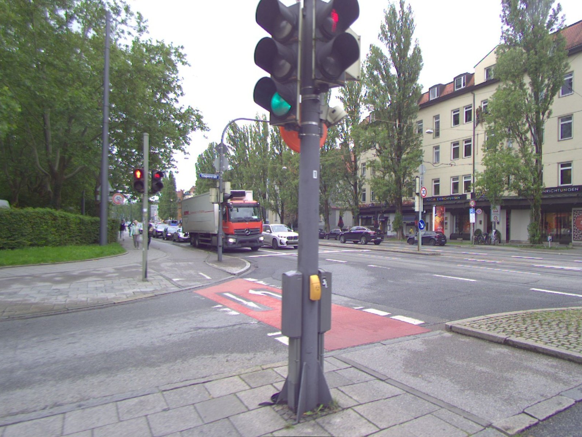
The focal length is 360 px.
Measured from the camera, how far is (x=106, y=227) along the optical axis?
2246cm

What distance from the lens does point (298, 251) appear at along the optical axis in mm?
2788

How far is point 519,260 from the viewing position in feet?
49.1

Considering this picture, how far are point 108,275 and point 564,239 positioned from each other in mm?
39320

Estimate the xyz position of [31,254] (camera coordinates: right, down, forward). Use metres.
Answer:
(-9.15, 1.21, 12.94)

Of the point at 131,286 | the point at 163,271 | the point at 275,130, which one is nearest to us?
the point at 275,130

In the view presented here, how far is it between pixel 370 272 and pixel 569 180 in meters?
33.1

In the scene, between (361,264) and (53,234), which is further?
(53,234)

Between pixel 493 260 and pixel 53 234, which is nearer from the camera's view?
pixel 493 260

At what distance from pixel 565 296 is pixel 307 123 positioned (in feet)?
25.9

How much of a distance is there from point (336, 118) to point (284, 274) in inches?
348

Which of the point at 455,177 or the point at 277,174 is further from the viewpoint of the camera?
the point at 277,174

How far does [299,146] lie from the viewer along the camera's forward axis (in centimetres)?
280

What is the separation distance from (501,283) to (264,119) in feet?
29.4

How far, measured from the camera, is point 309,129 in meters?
2.78

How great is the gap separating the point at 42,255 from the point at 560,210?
4304cm

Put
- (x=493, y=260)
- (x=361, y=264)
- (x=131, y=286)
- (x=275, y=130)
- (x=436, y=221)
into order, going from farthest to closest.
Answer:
(x=436, y=221) → (x=493, y=260) → (x=361, y=264) → (x=131, y=286) → (x=275, y=130)

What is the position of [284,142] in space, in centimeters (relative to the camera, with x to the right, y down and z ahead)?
(-5, -65, 322)

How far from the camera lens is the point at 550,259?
16022 millimetres

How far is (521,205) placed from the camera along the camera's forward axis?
123 feet

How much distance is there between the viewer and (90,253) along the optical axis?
561 inches

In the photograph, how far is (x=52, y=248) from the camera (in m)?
14.8

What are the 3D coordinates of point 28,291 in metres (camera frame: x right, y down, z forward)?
(-5.53, 1.48, 7.72)
